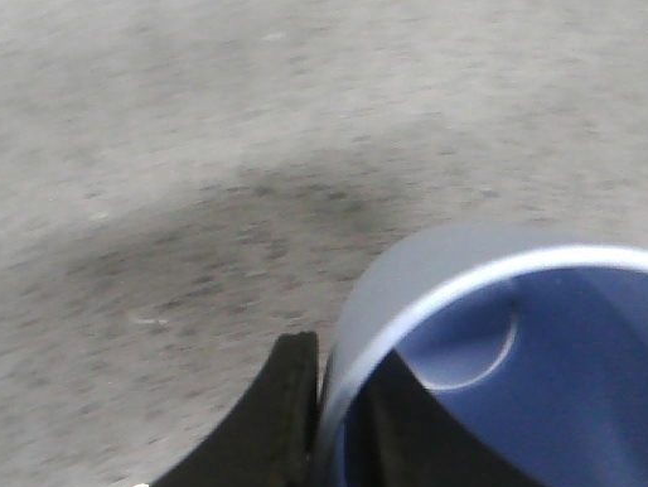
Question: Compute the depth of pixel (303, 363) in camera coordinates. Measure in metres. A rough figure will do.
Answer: 0.11 m.

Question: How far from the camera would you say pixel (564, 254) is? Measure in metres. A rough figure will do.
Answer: 0.12 m.

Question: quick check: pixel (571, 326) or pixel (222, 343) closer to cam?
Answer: Pixel (571, 326).

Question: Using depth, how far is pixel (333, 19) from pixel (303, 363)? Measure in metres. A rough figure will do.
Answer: 0.18 m.

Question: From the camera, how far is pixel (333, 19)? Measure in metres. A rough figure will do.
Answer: 0.25 m.

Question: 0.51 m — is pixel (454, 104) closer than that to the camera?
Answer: Yes.

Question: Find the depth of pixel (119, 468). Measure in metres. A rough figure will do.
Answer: 0.21 m.

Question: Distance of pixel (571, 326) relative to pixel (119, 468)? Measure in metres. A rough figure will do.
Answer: 0.15 m.

